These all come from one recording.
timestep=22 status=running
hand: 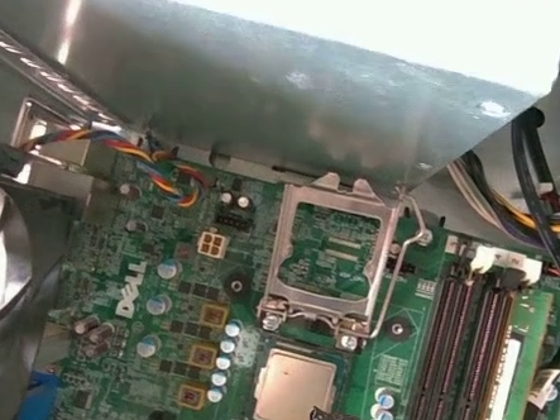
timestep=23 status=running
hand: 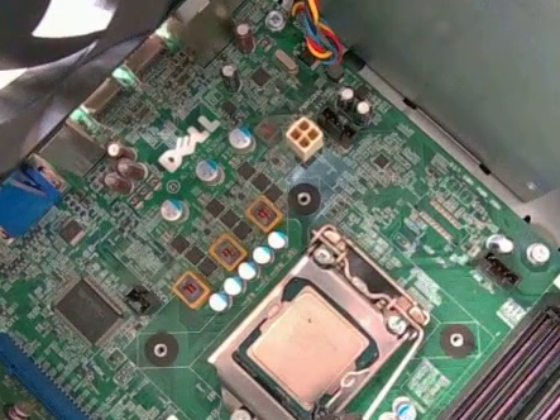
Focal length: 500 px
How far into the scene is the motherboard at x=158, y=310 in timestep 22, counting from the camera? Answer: The distance from the camera to the motherboard at x=158, y=310 in timestep 22 comes out to 8.8 inches.
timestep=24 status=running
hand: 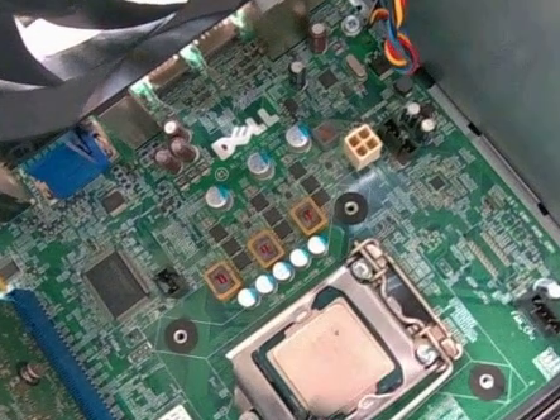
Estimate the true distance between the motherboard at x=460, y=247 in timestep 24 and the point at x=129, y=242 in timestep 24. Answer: Taking depth into account, the motherboard at x=460, y=247 in timestep 24 and the point at x=129, y=242 in timestep 24 are 4.7 inches apart.
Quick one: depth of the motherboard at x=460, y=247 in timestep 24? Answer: The range from the camera to the motherboard at x=460, y=247 in timestep 24 is 6.8 inches.
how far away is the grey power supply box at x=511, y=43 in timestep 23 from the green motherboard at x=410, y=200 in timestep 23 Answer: The segment joining the green motherboard at x=410, y=200 in timestep 23 and the grey power supply box at x=511, y=43 in timestep 23 has a length of 2.7 inches.
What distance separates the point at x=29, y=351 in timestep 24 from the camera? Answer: The distance between the lens and the point at x=29, y=351 in timestep 24 is 6.3 inches.
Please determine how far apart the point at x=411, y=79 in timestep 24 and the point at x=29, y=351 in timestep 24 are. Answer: Between the point at x=411, y=79 in timestep 24 and the point at x=29, y=351 in timestep 24, the distance is 6.4 inches.
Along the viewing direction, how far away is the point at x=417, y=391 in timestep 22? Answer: Judging by eye, the point at x=417, y=391 in timestep 22 is 8.2 inches from the camera.
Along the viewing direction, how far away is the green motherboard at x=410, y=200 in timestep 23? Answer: The camera is separated from the green motherboard at x=410, y=200 in timestep 23 by 7.2 inches.
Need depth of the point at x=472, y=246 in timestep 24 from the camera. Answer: The camera depth at the point at x=472, y=246 in timestep 24 is 6.8 inches.
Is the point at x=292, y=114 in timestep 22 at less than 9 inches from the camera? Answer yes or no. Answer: yes
